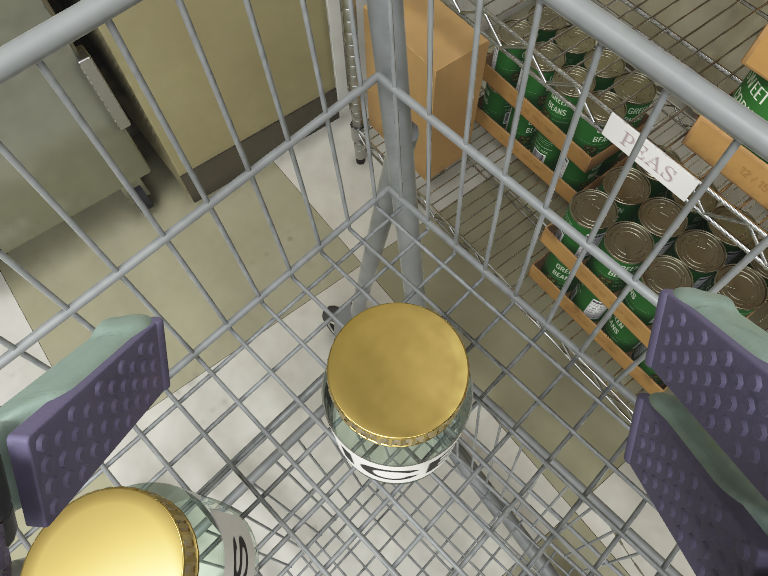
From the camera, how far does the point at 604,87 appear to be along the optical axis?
1.04 m

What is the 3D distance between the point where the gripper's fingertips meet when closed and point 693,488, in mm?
62

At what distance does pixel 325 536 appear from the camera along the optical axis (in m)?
1.02

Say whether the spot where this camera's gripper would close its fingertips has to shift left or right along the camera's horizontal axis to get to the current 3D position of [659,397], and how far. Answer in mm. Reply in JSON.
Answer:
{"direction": "right", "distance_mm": 59}

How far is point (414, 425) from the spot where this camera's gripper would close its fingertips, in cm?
13.5

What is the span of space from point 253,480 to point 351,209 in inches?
32.80

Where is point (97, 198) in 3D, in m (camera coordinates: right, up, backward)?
(-0.572, 0.179, -1.132)

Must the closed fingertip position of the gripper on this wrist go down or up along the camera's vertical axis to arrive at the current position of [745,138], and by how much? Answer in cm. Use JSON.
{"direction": "up", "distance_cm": 7.4}

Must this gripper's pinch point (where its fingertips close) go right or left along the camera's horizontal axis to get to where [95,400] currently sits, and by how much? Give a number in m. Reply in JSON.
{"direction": "left", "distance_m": 0.057}

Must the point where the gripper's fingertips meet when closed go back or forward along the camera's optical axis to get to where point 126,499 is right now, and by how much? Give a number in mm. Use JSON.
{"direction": "forward", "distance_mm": 115}

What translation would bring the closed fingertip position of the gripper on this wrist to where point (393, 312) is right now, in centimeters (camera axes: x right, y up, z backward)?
(0.1, 0.7, -15.1)

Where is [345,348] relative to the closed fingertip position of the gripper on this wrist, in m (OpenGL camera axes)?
(-0.022, -0.010, -0.144)

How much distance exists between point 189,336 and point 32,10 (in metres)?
0.63

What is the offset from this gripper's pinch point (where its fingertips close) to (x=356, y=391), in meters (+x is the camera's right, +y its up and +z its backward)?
(-0.016, -0.029, -0.134)

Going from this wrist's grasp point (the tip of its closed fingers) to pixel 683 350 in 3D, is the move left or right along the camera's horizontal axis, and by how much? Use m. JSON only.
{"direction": "right", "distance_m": 0.055}

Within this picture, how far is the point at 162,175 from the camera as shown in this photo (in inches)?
53.82

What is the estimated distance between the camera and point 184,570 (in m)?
0.23

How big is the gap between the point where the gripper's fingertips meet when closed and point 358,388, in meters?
0.14

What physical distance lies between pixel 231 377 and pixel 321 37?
29.10 inches

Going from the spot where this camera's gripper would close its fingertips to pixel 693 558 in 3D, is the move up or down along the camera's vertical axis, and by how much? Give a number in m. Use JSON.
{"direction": "down", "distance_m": 0.031}
